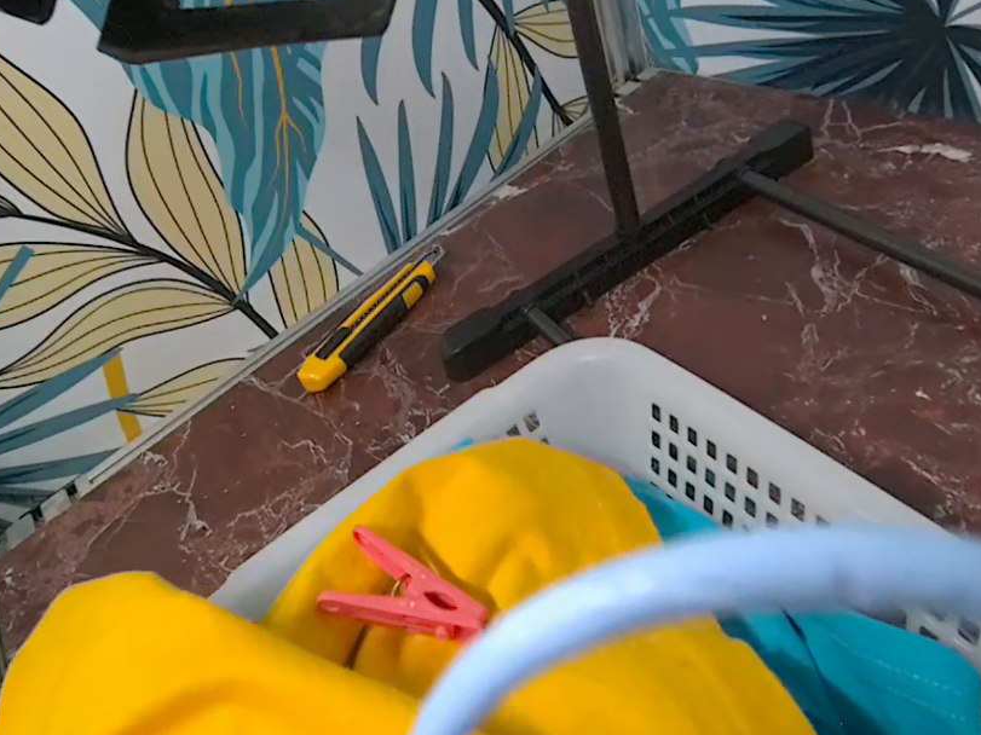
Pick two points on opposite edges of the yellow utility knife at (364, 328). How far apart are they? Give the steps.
Real size ≈ 14.9 cm
Opposite edges: (304, 387), (441, 255)
Size in the image = √((441 - 304)² + (387 - 255)²) = 190 px
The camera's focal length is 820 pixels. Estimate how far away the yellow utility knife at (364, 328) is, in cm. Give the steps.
Distance from the camera = focal length × real size / size in the image = 820 × 14.9 / 190 = 64.3 cm
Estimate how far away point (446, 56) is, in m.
0.757
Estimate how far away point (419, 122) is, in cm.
76.5
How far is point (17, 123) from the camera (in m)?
0.587
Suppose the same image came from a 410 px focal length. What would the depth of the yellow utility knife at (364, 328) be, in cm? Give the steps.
Distance from the camera = focal length × real size / size in the image = 410 × 14.9 / 190 = 32.2 cm
